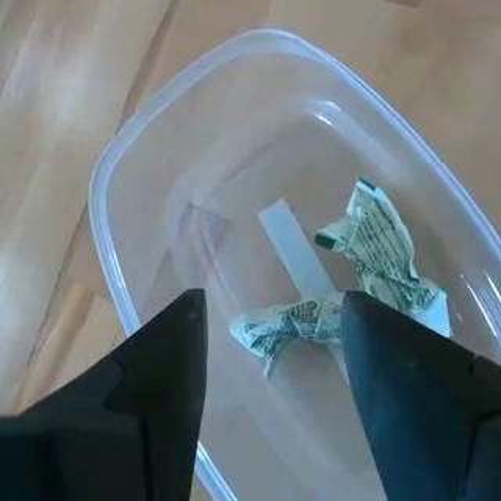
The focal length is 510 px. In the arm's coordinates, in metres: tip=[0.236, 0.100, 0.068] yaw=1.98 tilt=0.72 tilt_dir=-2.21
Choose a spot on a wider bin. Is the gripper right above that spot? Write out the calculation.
Wider bin: at (245, 151)
Going straight down, the gripper lands at: (330, 325)
Gap right in the image ≈ -0.032 m
Gap up in the image ≈ 0.067 m
Image right, in the arm's axes = (cos(yaw), sin(yaw)) = (cos(1.98), sin(1.98)) = (-0.398, 0.917)
Image up, in the arm's axes = (-sin(yaw), cos(yaw)) = (-0.917, -0.398)
Move = gap right × image right + gap up × image up = -0.032 × (-0.398, 0.917) + 0.067 × (-0.917, -0.398) = (-0.049, -0.056) m
New position = tip + move = (0.236, 0.100) + (-0.049, -0.056) = (0.187, 0.044) m
Length of the move = √((-0.049)² + (-0.056)²) = 0.074 m
Lined up (within 0.02 m)? 0.074 ≥ 0.02, so no
